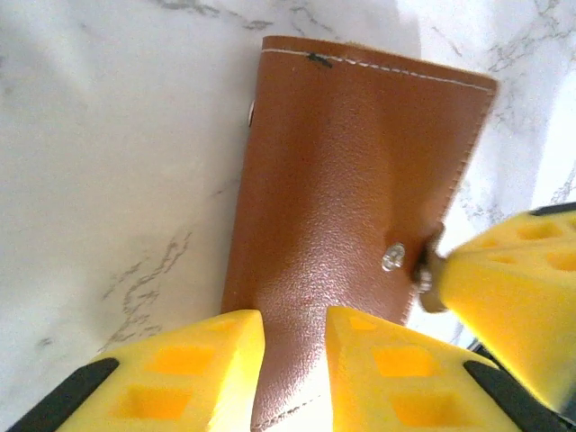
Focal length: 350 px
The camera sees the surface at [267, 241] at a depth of 8.7 cm.
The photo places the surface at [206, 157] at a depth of 7.9 cm.
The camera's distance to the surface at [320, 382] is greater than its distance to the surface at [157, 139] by 5.1 cm.
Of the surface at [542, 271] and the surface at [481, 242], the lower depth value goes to the surface at [542, 271].
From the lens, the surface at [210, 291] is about 9.2 cm away.
